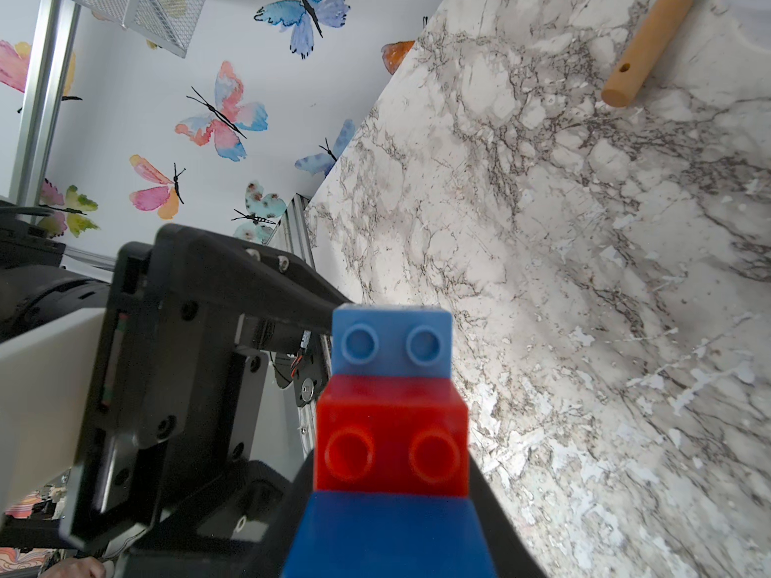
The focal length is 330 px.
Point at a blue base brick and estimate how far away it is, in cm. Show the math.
Position in the image: (388, 339)
Edge pixels: (333, 339), (451, 343)
Apparent size = sqrt((451 - 333)^2 + (343 - 339)^2) = 118 px
Actual size: about 2.9 cm
Distance from the camera = focal length * actual size / apparent size = 330 * 2.9 / 118 = 8.1 cm
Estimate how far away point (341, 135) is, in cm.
64.7
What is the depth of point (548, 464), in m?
0.239
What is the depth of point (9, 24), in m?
0.432
